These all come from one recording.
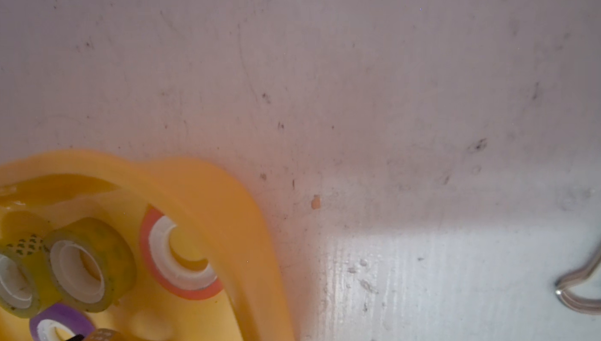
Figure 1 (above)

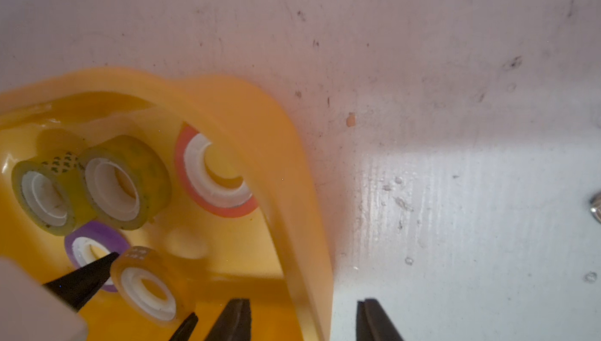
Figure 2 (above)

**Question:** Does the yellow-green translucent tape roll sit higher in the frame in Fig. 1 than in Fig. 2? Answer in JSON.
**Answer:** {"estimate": "no"}

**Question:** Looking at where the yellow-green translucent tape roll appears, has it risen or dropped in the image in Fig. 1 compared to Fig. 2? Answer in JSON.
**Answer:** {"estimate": "dropped"}

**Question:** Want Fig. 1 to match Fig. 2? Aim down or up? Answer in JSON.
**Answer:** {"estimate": "down"}

